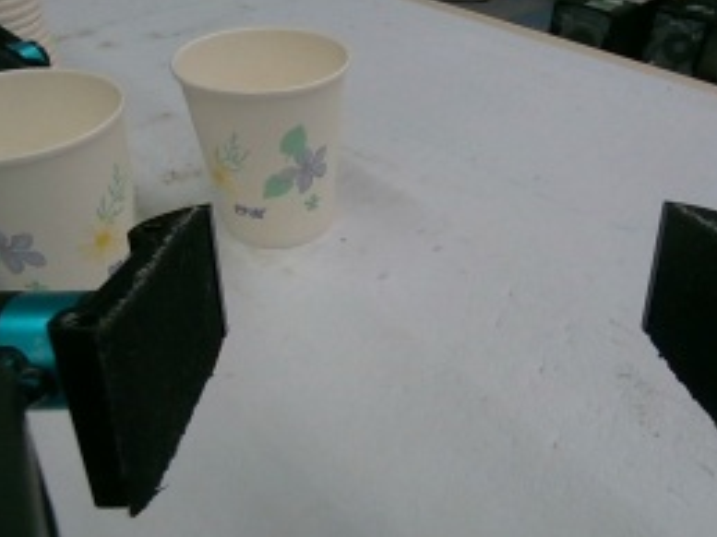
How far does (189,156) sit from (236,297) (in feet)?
0.415

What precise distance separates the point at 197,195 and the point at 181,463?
160 millimetres

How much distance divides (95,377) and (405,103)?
35.7 centimetres

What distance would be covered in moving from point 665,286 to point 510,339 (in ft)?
0.451

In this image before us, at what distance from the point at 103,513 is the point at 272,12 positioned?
1.552 feet

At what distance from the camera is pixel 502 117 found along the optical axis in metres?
0.386

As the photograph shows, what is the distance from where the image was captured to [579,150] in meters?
0.355

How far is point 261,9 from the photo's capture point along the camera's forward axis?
55.1cm

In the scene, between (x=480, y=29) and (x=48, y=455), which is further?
(x=480, y=29)

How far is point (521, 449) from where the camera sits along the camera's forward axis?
7.86 inches

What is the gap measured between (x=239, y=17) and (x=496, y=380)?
43.4cm

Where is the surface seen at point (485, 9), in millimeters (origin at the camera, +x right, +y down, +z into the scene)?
(571, -1157, 2667)

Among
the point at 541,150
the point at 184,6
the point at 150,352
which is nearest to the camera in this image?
the point at 150,352

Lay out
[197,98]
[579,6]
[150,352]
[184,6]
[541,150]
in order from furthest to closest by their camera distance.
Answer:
1. [579,6]
2. [184,6]
3. [541,150]
4. [197,98]
5. [150,352]

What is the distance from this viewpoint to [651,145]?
358 millimetres

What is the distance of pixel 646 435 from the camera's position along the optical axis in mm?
203

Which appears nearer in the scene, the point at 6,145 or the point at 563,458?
the point at 563,458

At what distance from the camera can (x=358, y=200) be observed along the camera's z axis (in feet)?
1.029

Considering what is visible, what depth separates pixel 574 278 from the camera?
266 millimetres

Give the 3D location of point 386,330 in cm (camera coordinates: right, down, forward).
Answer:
(1.1, 2.5, 24.2)

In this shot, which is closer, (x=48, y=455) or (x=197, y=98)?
(x=48, y=455)

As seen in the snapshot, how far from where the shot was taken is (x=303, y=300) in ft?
0.842

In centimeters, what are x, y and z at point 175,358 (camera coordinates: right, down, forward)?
(-2.8, 1.4, 9.3)
